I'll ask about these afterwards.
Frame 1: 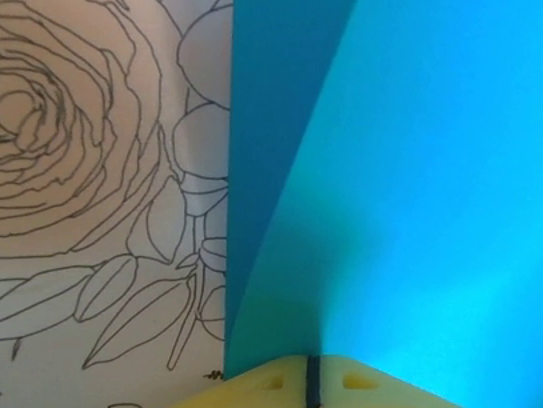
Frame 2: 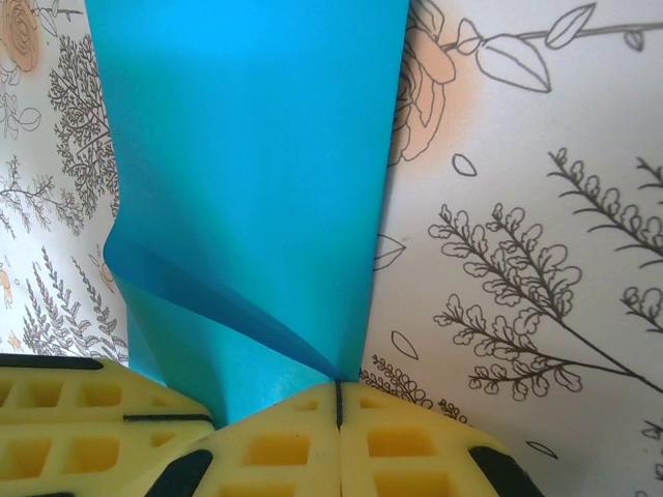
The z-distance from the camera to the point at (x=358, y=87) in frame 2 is 3 inches.
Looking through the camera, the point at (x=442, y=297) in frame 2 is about 3 inches away.
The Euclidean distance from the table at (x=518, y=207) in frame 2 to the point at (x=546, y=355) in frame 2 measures 1 inch.
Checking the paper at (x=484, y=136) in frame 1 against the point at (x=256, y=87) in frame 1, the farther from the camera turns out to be the paper at (x=484, y=136) in frame 1.
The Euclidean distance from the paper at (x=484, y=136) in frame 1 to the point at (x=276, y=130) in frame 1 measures 2 inches.
